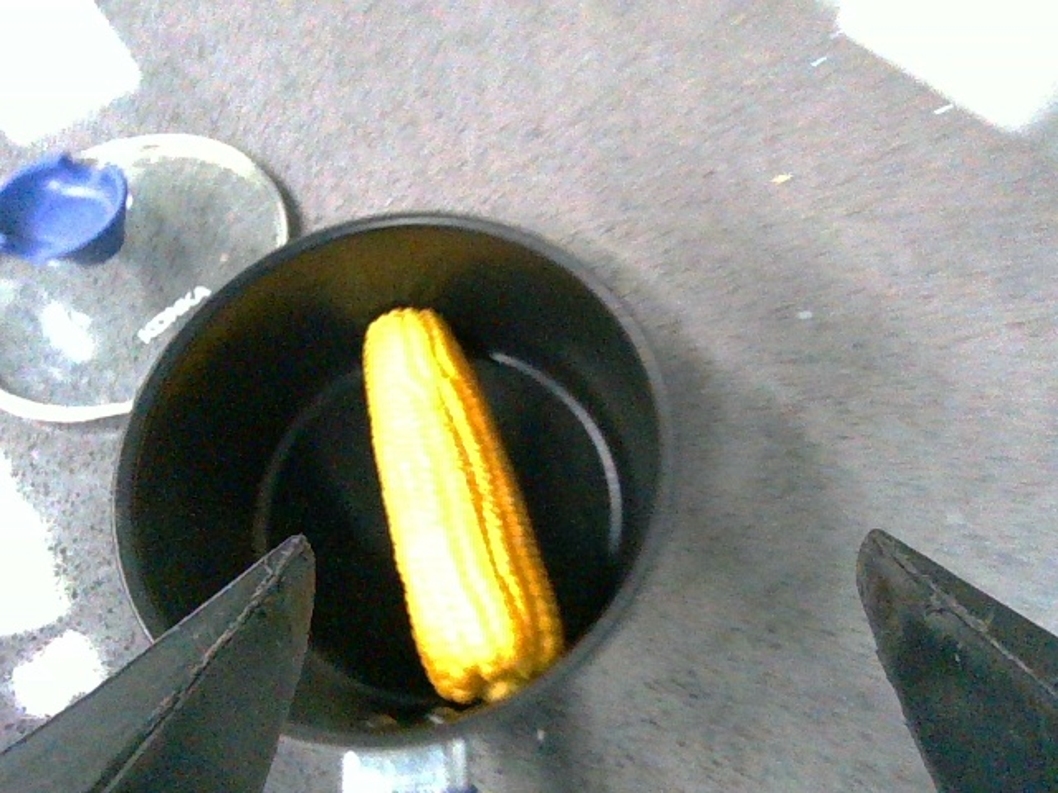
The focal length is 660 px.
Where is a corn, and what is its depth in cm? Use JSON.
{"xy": [480, 595], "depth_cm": 20.6}
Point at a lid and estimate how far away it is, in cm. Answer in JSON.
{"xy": [90, 313], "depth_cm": 32.5}
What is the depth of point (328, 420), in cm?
29.4
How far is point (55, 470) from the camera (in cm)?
29.2
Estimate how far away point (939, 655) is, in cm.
8.2
